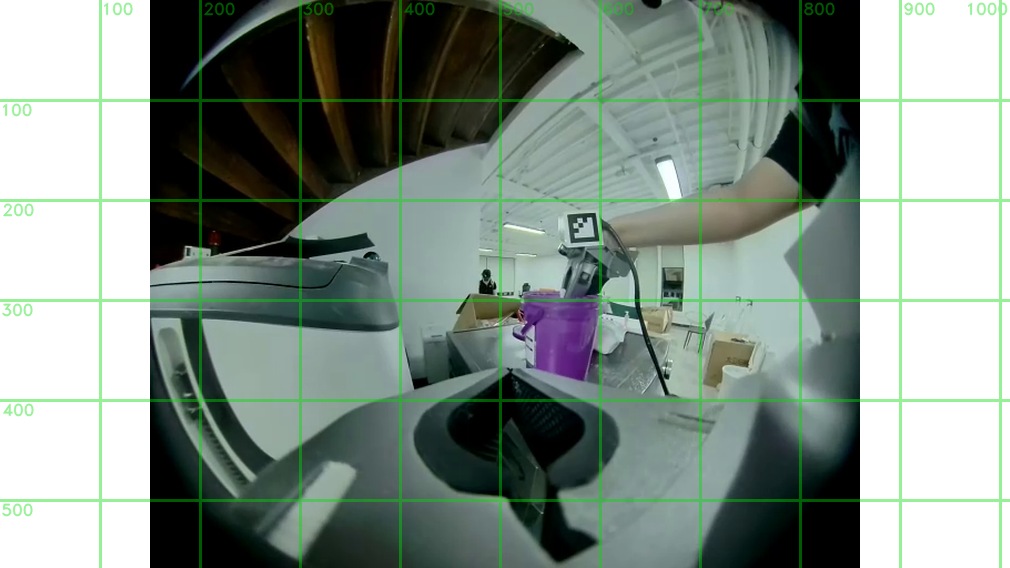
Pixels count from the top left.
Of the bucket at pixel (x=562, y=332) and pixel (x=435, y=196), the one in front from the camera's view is the bucket at pixel (x=562, y=332).
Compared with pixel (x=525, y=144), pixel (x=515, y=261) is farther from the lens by 4.13 m.
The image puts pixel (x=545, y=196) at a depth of 2.78 m.
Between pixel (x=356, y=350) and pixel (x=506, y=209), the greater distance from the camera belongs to pixel (x=506, y=209).
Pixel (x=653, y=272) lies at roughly 4.11 m from the camera.
